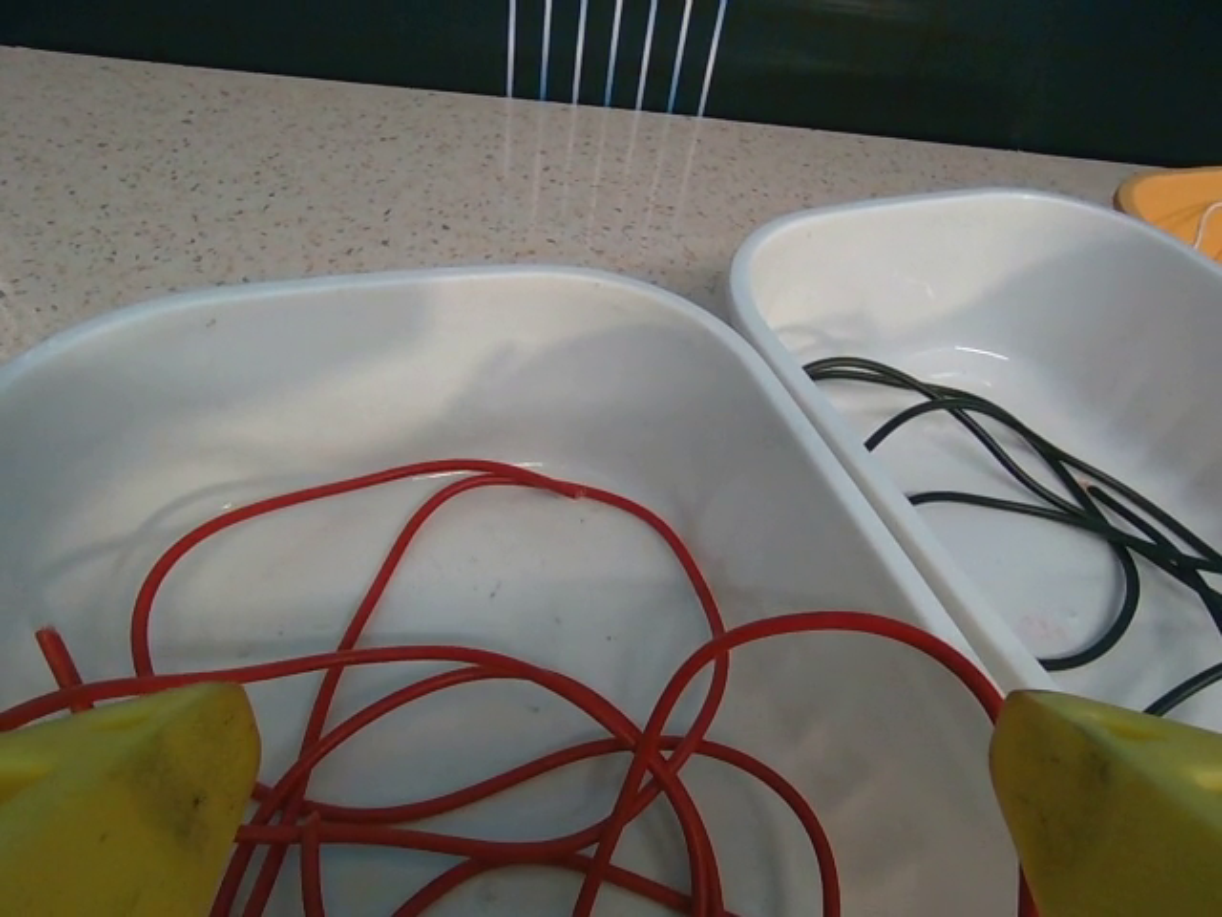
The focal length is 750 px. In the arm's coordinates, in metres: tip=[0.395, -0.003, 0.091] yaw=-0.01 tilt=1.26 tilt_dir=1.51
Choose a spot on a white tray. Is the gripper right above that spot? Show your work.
White tray: at (176, 409)
Where the gripper would land: (565, 897)
Offset right in the image ≈ -0.098 m
Offset up in the image ≈ 0.084 m
Image right, in the arm's axes = (cos(yaw), sin(yaw)) = (cos(-0.01), sin(-0.01)) = (1.000, -0.010)
Image up, in the arm's axes = (-sin(yaw), cos(yaw)) = (0.010, 1.000)
Move = offset right × image right + offset up × image up = -0.098 × (1.000, -0.010) + 0.084 × (0.010, 1.000) = (-0.097, 0.085) m
Target = tip + move = (0.395, -0.003) + (-0.097, 0.085) = (0.298, 0.082) m
Distance to move = √((-0.097)² + 0.085²) = 0.129 m
Lined up (within 0.02 m)? 0.129 ≥ 0.02, so no
